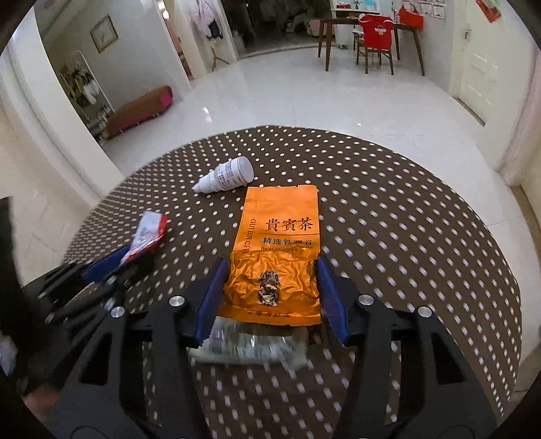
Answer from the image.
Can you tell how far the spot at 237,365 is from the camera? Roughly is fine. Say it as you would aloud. Ninety-eight millimetres.
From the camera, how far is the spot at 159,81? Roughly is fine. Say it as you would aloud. Two thousand two hundred seventy millimetres.
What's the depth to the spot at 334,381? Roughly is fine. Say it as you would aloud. Eighty-two millimetres.
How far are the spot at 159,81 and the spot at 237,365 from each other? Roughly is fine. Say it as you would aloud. Three thousand three hundred three millimetres.
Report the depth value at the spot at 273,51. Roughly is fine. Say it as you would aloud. Three thousand two hundred eighty-one millimetres.
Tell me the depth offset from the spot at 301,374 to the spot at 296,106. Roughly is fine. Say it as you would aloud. One thousand five hundred seventy-six millimetres.
